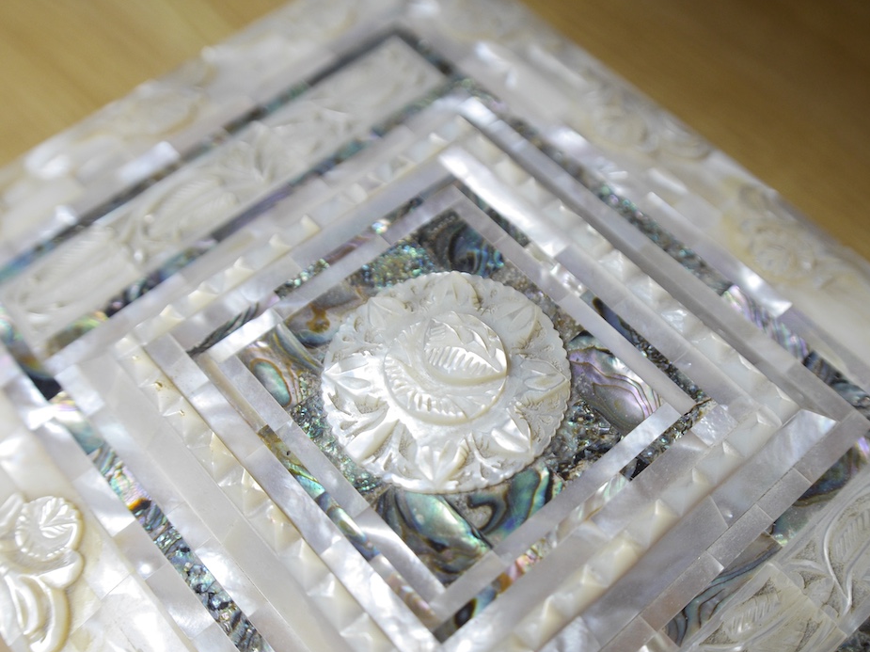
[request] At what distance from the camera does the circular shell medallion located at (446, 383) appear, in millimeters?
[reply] ~262 mm.
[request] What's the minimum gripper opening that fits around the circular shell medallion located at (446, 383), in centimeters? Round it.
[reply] ~4 cm.
